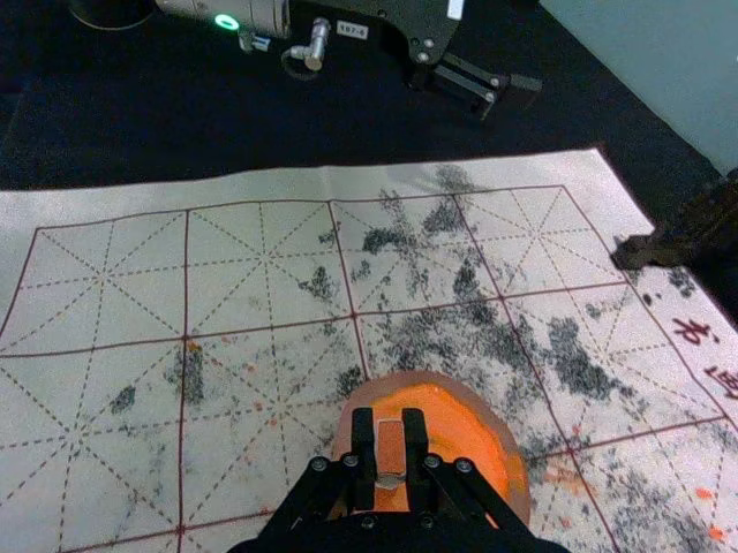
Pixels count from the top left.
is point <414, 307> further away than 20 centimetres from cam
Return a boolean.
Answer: True
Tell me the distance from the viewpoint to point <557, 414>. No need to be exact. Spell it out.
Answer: Twenty-five centimetres.
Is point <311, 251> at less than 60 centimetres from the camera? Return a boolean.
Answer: True
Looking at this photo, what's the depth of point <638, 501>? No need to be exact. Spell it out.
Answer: Twenty-three centimetres.
